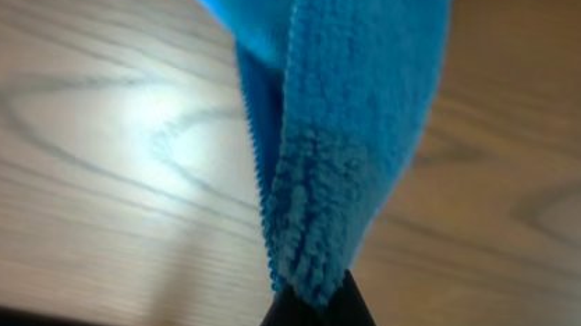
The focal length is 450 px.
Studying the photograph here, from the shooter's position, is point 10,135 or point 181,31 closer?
point 181,31

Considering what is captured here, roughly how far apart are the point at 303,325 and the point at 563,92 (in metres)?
0.24

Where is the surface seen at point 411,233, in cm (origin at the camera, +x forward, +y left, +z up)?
(29.4, -8.0, -4.6)

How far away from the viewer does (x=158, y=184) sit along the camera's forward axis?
29.1 cm

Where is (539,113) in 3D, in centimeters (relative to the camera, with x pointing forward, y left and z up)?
(25.3, -14.6, 2.9)

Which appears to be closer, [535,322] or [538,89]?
[538,89]

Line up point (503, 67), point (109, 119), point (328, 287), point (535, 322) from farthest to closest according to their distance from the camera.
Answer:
point (535, 322)
point (109, 119)
point (503, 67)
point (328, 287)

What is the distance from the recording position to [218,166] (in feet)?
0.93

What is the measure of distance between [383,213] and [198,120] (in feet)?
0.42

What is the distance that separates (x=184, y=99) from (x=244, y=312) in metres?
0.16

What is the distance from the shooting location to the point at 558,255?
0.966ft

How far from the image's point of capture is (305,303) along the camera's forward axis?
7.8 centimetres

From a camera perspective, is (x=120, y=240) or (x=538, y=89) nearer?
(x=538, y=89)

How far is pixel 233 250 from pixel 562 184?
0.705ft

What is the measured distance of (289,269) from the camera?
9.1cm

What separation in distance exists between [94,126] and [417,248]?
0.715 feet

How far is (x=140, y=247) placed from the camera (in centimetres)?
31.3

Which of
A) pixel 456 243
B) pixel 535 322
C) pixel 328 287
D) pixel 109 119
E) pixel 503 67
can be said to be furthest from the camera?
pixel 535 322

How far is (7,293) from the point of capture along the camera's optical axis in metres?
0.34

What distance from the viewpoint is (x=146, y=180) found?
29.0 cm

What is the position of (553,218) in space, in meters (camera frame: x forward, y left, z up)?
(0.283, -0.170, -0.036)

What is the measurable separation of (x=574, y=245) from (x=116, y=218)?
0.993ft

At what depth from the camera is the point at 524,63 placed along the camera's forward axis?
24.2 centimetres
